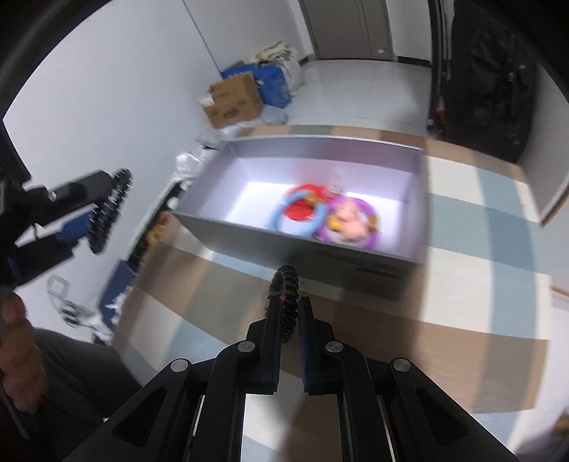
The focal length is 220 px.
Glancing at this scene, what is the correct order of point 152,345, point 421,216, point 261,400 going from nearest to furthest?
point 421,216 → point 261,400 → point 152,345

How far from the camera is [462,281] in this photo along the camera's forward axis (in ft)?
0.428

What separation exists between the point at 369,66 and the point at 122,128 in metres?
1.953

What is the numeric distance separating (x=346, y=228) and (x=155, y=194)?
3.341 ft

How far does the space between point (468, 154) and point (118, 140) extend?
3.530 ft

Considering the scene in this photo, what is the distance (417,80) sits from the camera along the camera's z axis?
3.648 ft

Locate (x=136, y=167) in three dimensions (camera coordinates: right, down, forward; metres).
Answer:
(-0.679, -0.348, 0.741)

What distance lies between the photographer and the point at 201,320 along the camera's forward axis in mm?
173

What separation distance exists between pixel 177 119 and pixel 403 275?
1.150 metres

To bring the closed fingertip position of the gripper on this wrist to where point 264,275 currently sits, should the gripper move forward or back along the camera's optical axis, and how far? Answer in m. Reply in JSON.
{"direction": "forward", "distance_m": 0.050}

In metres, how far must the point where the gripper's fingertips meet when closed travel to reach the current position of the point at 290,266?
0.028

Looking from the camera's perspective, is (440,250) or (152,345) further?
(152,345)

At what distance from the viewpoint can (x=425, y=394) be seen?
4.9 centimetres

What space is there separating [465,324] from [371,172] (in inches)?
5.68

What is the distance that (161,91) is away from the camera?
0.694m

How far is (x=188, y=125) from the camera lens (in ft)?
2.969

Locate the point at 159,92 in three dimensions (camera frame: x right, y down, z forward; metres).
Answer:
(-0.605, -0.713, 0.685)

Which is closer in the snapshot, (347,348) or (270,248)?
(347,348)

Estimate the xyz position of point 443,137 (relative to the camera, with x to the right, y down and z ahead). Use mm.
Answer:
(689, -493, 721)

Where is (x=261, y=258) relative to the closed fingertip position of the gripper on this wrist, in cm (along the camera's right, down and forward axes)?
(-2.4, -2.7, 3.8)

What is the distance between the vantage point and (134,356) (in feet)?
0.549

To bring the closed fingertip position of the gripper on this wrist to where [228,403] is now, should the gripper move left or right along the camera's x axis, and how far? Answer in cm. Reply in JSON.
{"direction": "left", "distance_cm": 1.9}

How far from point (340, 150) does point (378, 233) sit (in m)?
0.073

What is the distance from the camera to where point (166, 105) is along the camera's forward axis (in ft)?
2.469

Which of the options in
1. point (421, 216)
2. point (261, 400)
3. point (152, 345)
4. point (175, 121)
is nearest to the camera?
point (421, 216)

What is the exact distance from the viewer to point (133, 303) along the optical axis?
20.2 cm

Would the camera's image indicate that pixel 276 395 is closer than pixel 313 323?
No
